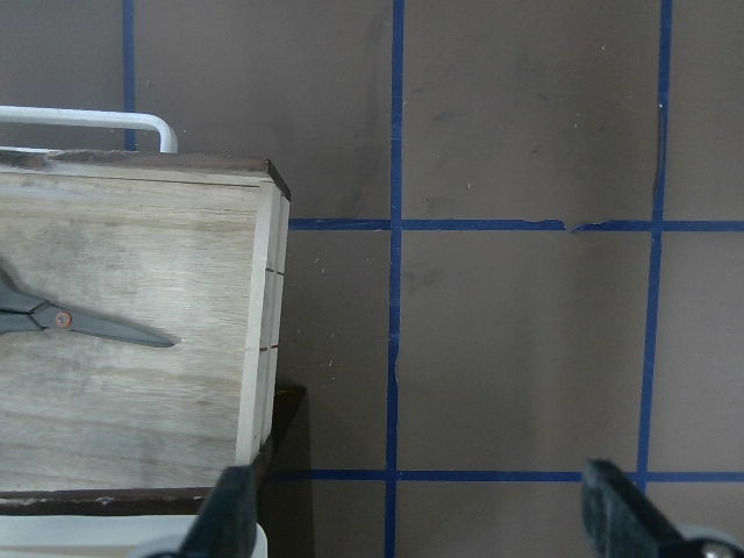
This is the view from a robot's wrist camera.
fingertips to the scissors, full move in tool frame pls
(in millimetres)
left 263, up 11, forward 223

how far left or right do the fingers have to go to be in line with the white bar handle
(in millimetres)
left 259

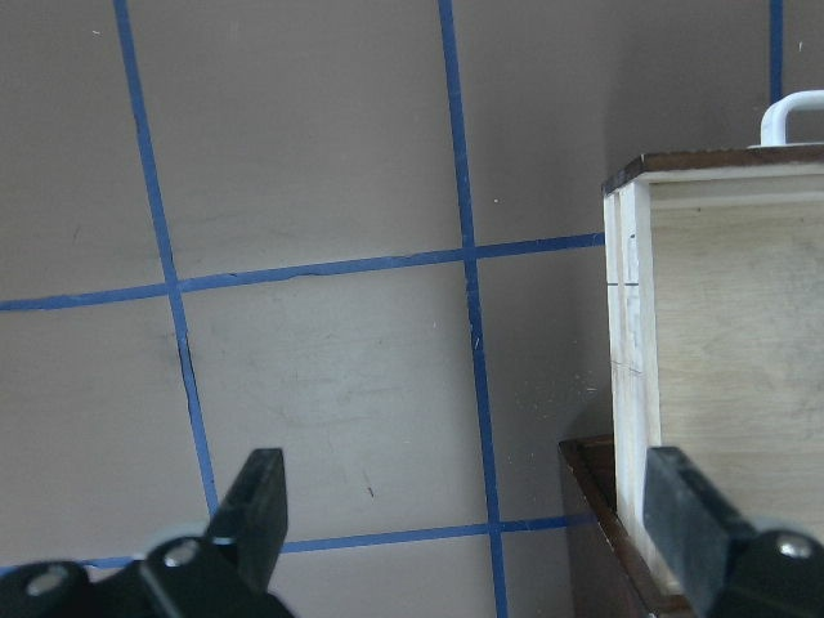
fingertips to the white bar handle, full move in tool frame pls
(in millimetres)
right 175, up 107, forward 196

